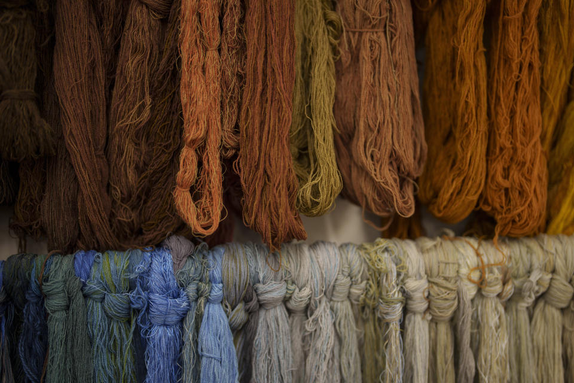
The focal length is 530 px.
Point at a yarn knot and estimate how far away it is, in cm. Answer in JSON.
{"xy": [442, 298], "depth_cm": 73.1}
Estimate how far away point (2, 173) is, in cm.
69.7
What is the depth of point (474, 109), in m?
0.73
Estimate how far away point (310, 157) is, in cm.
70.0
